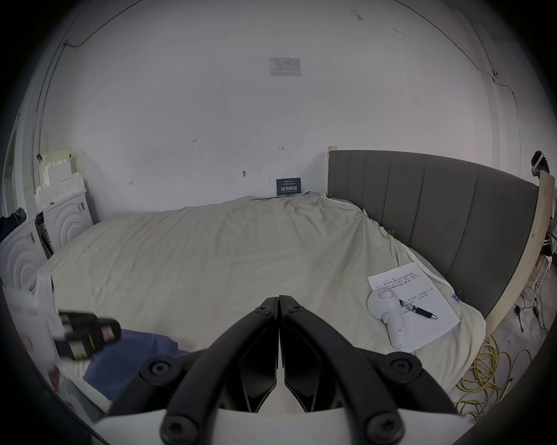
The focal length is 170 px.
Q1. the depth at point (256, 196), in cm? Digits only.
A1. 122

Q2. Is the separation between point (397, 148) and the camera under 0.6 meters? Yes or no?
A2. No.

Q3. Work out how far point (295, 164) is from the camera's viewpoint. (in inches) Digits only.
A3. 46

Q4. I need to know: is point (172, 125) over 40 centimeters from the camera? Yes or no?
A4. Yes.

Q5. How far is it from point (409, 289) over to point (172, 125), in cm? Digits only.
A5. 151

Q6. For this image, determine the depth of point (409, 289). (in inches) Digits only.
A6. 11

